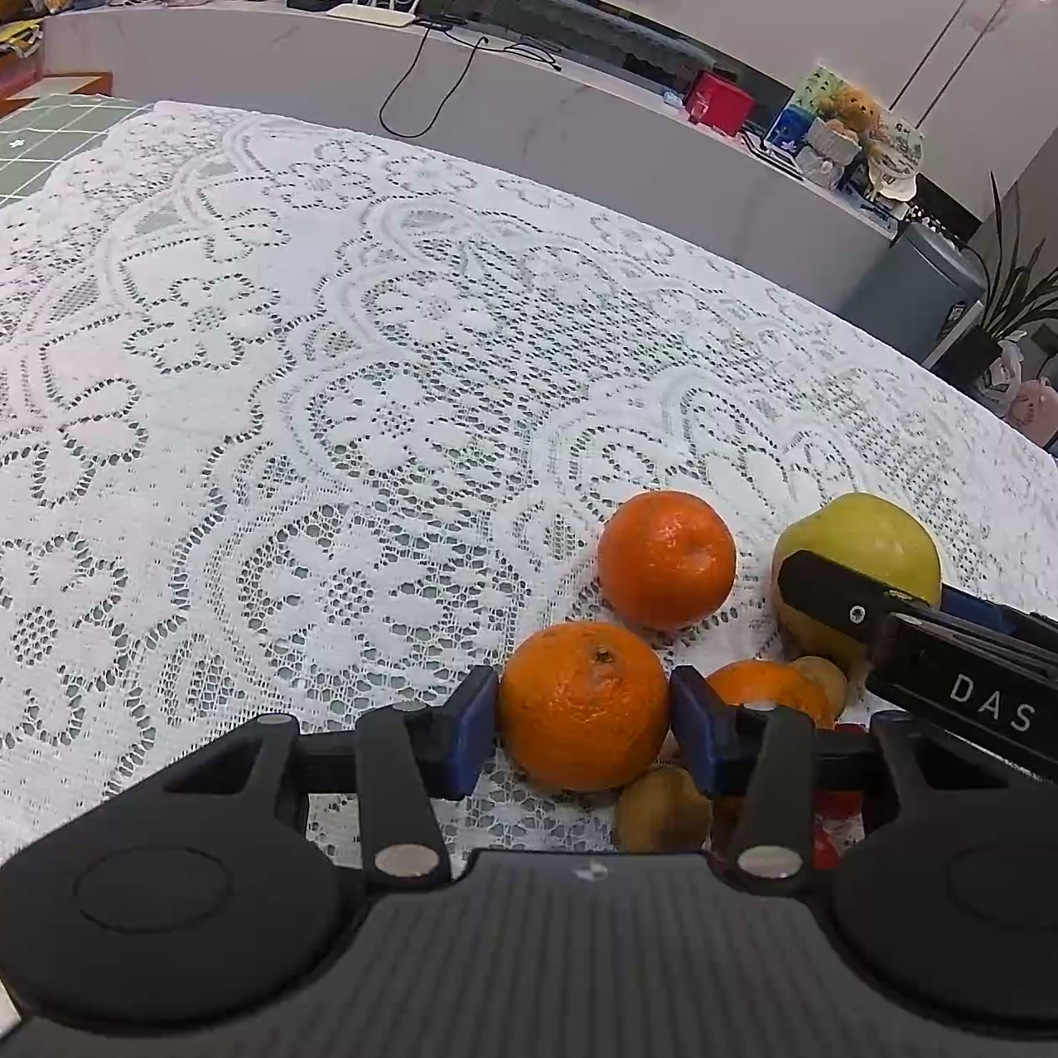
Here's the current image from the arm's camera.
**Question:** Passing an item from the spot of the small bright orange mandarin at pixel [663, 551] to the spot of the large yellow-green pear-shaped fruit at pixel [861, 532], which image direction does it move: right or left?
**Answer:** Right.

**Question:** If I want to set a napkin beside the large yellow-green pear-shaped fruit at pixel [861, 532] on the side away from the small bright orange mandarin at pixel [663, 551], which side of the large yellow-green pear-shaped fruit at pixel [861, 532] is that in the image, left or right?
**Answer:** Right.

